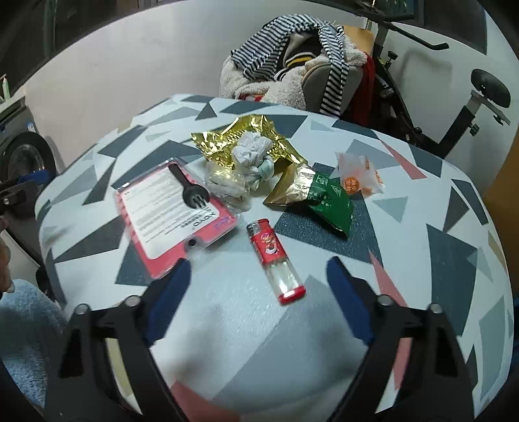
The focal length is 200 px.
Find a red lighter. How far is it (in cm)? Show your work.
Position in the image: (276, 263)
Endpoints: (262, 267), (287, 255)
Apparent size = √((287 - 262)² + (267 - 255)²) = 28 px
Real size ≈ 2.4 cm
Distance = focal length × real size / apparent size = 200 × 2.4 / 28 = 17.1 cm
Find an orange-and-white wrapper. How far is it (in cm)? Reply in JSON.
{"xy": [357, 179], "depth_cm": 21.6}
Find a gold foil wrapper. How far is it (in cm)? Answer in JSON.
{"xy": [254, 123], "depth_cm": 28.5}
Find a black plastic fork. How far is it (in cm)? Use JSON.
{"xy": [190, 190], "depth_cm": 22.2}
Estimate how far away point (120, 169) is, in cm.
29.2
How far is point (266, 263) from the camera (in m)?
0.168
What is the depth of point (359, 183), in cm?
21.6
